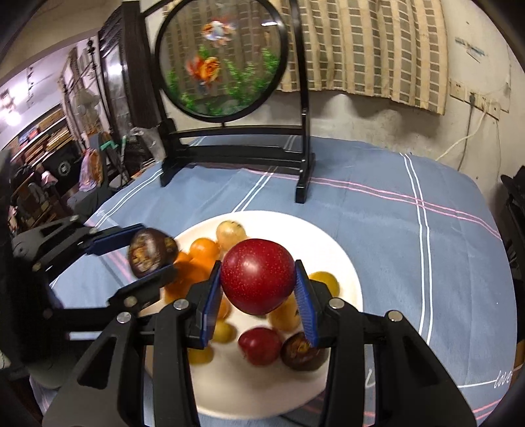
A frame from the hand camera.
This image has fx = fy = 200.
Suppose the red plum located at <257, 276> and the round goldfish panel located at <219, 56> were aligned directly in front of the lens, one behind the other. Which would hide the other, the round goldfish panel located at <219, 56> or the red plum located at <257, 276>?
the red plum
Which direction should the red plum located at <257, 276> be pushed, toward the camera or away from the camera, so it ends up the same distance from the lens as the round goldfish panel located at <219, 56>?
away from the camera
